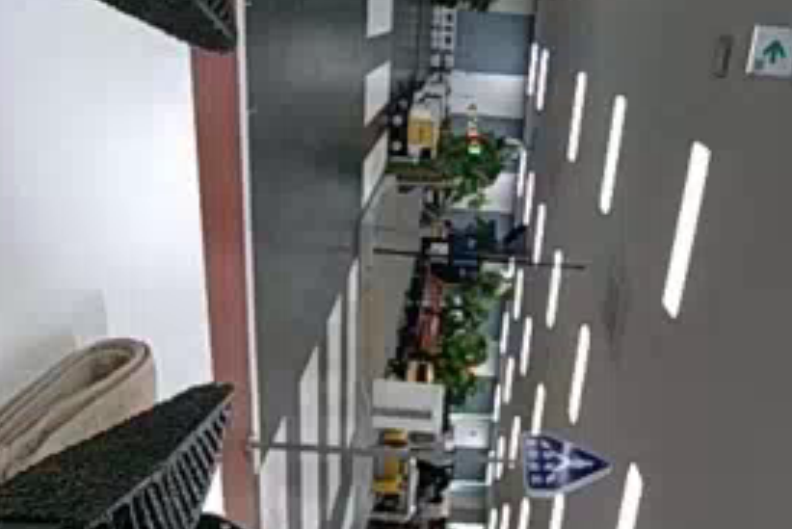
**how long the blue pedestrian sign at pixel (562,466) is?**
0.49 m

**Depth check: which is nearer the camera, the layered towel at pixel (93,388) or the blue pedestrian sign at pixel (562,466)?**
the layered towel

